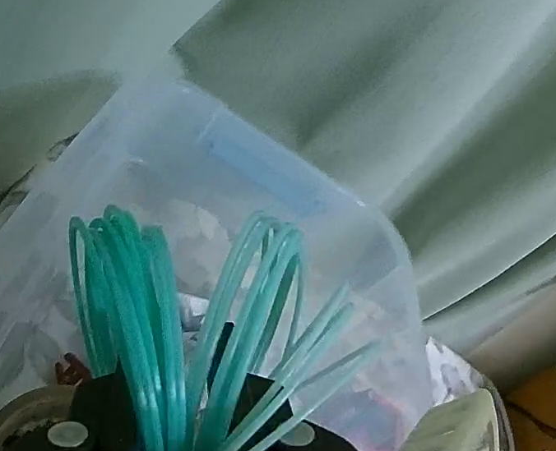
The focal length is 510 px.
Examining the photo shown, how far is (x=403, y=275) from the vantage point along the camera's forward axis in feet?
1.019

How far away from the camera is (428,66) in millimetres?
370

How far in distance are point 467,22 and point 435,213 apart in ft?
0.666

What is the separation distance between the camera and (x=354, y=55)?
1.238 feet

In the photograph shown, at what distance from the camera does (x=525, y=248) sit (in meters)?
0.481

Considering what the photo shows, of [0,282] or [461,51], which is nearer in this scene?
[0,282]

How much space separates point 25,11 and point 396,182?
0.351 meters

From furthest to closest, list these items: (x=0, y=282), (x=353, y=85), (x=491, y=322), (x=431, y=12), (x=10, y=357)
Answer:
(x=491, y=322) > (x=353, y=85) > (x=431, y=12) > (x=10, y=357) > (x=0, y=282)

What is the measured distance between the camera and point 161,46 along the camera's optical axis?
0.367 meters

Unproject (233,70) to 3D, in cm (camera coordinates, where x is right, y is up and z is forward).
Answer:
(-3.5, 13.2, 41.8)

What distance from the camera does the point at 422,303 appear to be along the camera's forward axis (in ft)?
1.835

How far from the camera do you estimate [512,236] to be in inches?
18.54

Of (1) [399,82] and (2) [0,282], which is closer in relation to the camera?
(2) [0,282]

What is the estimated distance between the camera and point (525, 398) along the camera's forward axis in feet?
1.993

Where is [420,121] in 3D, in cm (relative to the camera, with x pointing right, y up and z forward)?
(12.3, 8.6, 41.2)

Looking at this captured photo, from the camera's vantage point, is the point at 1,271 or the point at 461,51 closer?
the point at 1,271

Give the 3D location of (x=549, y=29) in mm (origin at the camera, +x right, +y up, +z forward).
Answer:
(247, 164, 378)

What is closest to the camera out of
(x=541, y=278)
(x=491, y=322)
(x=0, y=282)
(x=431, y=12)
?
(x=0, y=282)

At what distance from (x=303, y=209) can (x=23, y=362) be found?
8.19 inches

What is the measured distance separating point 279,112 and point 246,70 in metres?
0.046

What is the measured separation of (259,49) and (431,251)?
260 millimetres

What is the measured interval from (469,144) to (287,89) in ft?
0.615

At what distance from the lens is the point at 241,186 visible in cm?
32.9
